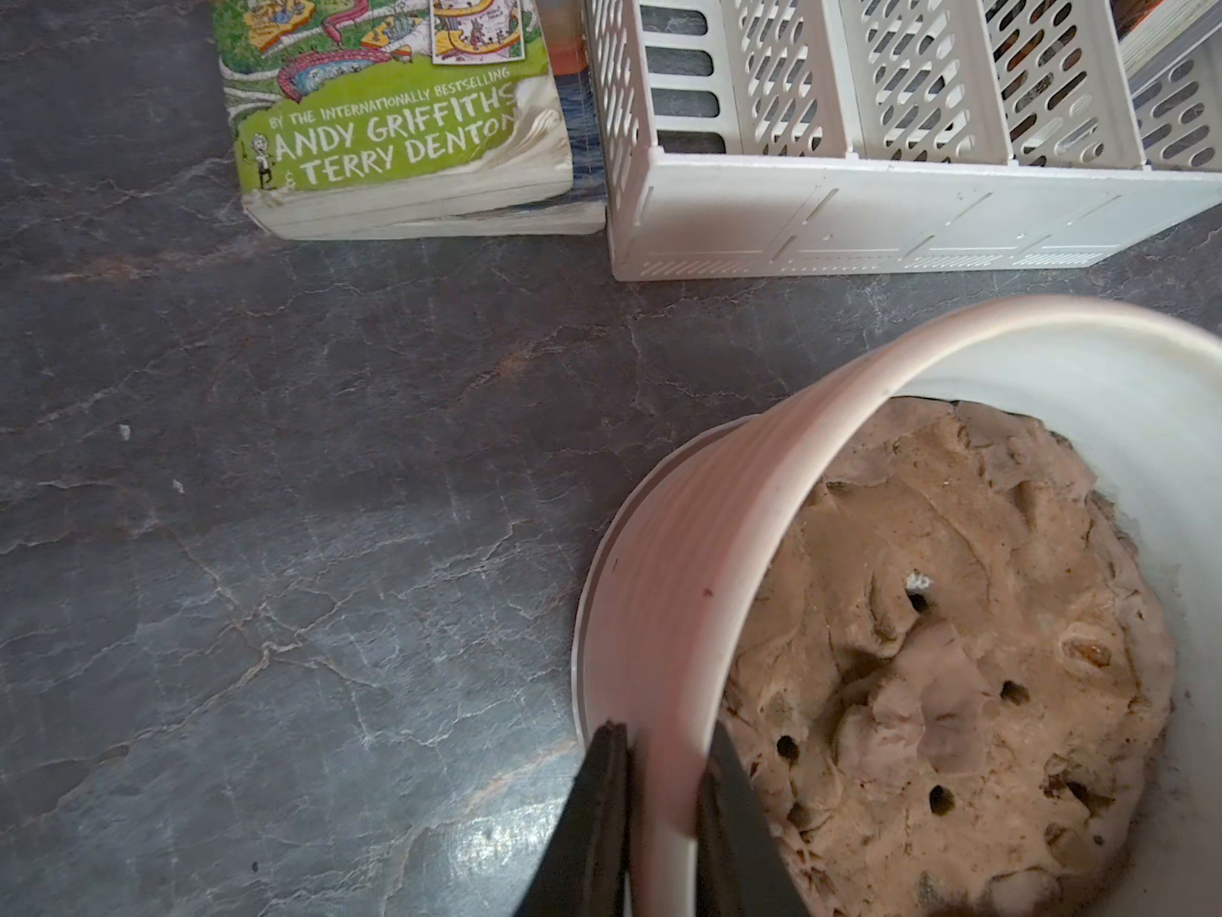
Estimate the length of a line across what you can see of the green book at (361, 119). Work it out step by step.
Actual size ≈ 13.1 cm
Edges: (228, 119), (564, 119)
Size in pixels = 564 - 228 = 336 px
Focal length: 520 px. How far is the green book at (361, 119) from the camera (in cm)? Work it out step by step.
Depth = focal length * actual size / size in pixels = 520 * 13.1 / 336 = 20.3 cm
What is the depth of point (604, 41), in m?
0.239
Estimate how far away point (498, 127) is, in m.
0.211
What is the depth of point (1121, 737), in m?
0.139
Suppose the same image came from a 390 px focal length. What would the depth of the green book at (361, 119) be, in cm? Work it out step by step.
Depth = focal length * actual size / size in pixels = 390 * 13.1 / 336 = 15.2 cm
